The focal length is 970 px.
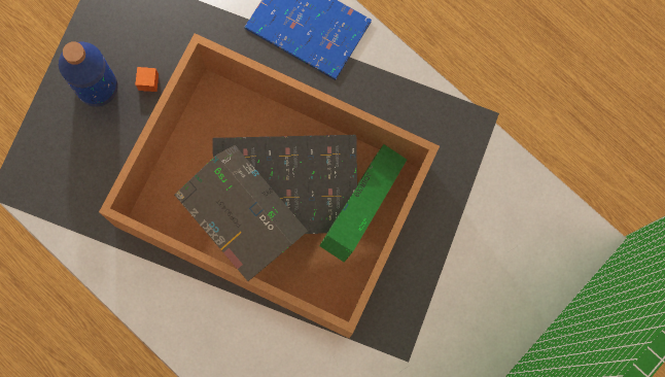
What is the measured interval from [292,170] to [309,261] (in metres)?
0.163

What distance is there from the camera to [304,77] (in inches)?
61.13

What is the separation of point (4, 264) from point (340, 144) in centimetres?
129.0

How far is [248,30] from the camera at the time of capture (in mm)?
1564

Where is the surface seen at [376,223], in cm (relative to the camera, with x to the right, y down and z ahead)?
(6.8, 5.4, 150.3)

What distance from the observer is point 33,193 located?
1502mm

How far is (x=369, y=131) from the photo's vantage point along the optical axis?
146.0 cm

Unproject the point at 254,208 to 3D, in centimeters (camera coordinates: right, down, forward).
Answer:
(-10.7, 2.8, 132.7)

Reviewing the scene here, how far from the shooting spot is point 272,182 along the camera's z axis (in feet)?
4.599

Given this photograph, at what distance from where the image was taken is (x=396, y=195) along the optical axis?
1513 millimetres

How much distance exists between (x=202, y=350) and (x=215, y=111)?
14.76 inches

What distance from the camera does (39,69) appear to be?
2.483 metres

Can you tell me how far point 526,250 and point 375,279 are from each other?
0.918 feet

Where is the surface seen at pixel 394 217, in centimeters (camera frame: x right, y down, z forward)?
(9.7, 4.6, 150.5)

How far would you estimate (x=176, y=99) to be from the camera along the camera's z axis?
1.460 metres

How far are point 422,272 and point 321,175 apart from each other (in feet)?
0.753

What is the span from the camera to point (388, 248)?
137.6 cm
